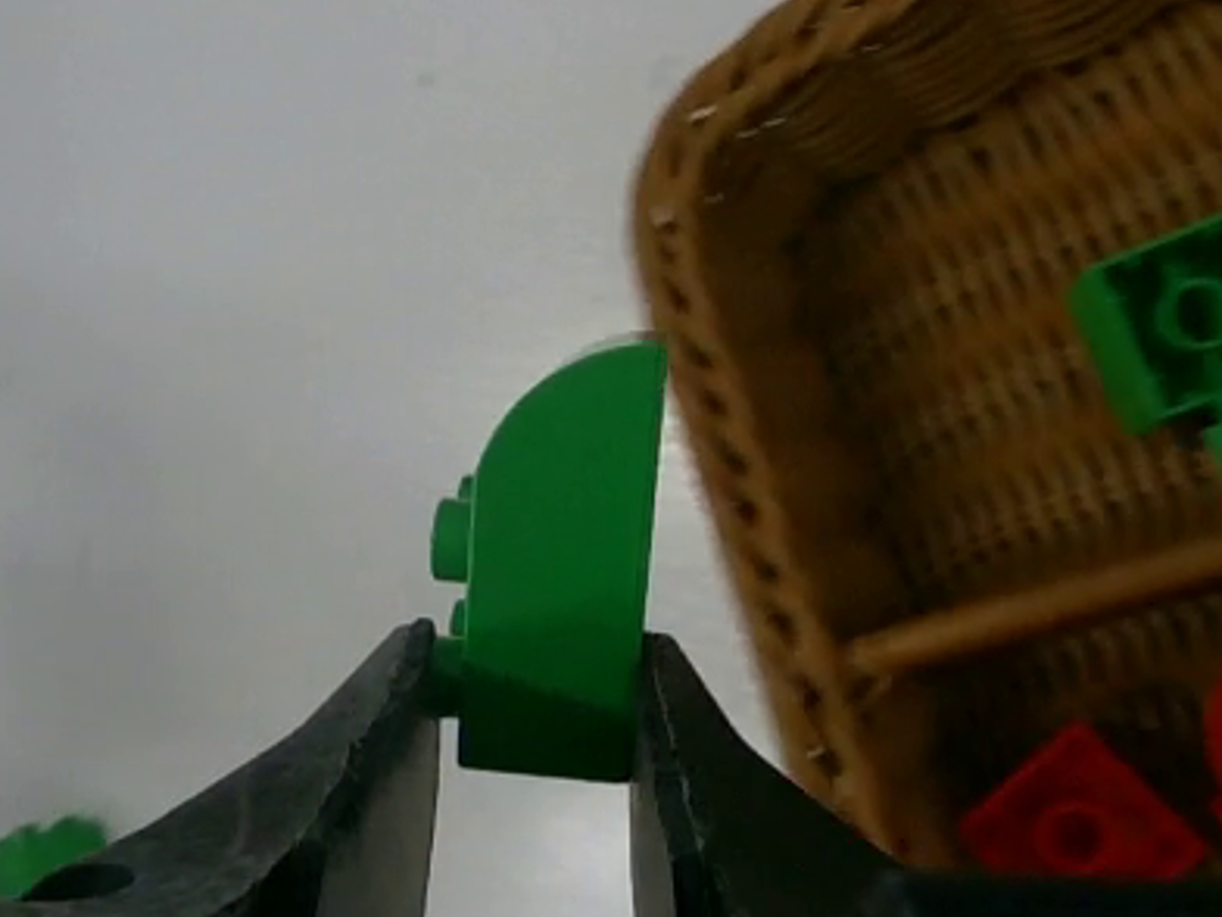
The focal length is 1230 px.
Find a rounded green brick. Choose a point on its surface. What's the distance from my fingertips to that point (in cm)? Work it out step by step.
Where the fingertips would meet: pixel (535, 660), depth ≈ 14.9 cm
Rounded green brick: pixel (562, 547), depth ≈ 13.5 cm
Forward = object depth − fingertip depth = 13.5 − 14.9 = -1.4 cm
Right of the fingertips ≈ 0.3 cm
Down from the fingertips ≈ -1.4 cm
Distance = √(forward² + right² + down²) = √((-1.4)² + 0.3² + (-1.4)²) = 2.0 cm
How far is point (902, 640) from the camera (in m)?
0.220
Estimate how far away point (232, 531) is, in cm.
39.3
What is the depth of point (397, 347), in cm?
36.0
